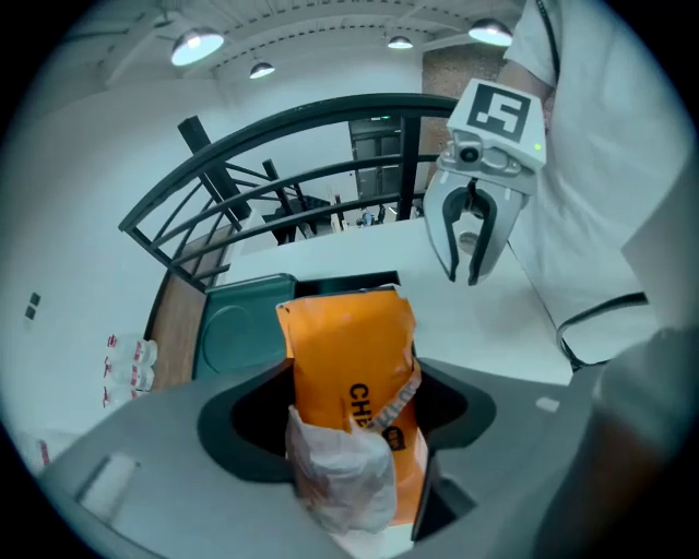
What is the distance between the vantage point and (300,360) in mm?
74

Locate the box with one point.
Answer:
(235, 329)

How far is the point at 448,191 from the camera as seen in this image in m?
0.14

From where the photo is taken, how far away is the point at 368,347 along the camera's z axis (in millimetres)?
85

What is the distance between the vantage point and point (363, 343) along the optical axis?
89 millimetres

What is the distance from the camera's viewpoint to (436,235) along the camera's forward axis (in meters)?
0.15

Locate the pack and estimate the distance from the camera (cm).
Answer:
[350,372], 8.1 cm

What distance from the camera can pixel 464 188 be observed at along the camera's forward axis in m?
0.14

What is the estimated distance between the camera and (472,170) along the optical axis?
0.422 feet

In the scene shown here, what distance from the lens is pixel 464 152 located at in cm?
12.2
